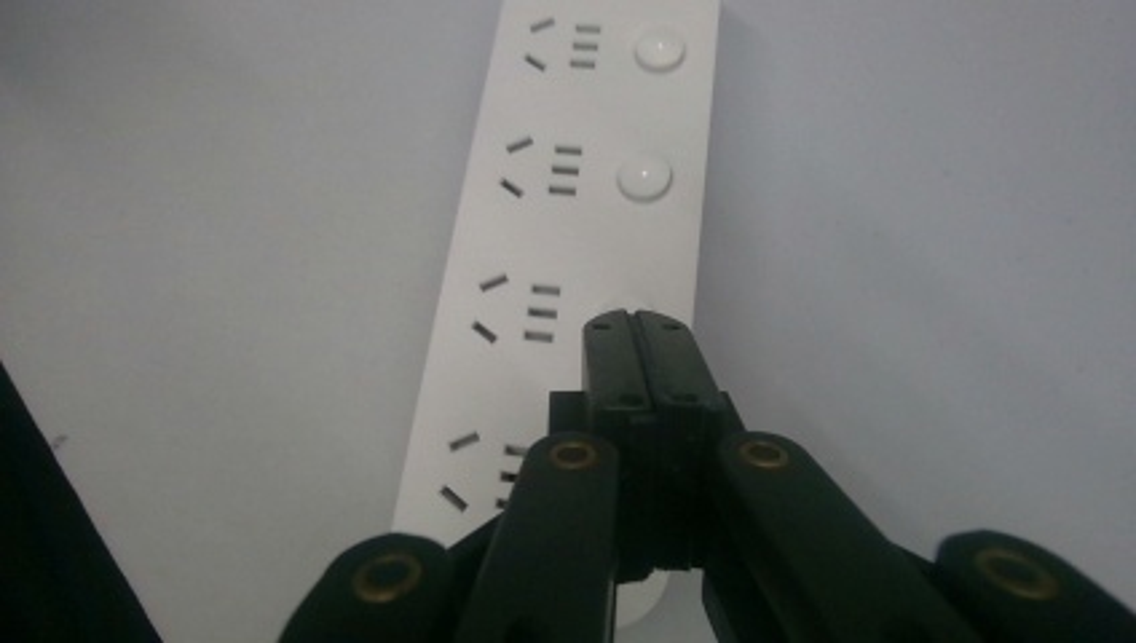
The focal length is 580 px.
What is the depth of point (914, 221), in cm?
18.4
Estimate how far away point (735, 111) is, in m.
0.199
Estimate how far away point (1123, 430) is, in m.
0.162
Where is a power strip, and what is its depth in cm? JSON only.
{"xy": [577, 226], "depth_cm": 15.7}
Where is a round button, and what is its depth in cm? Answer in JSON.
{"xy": [644, 172], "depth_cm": 15.8}
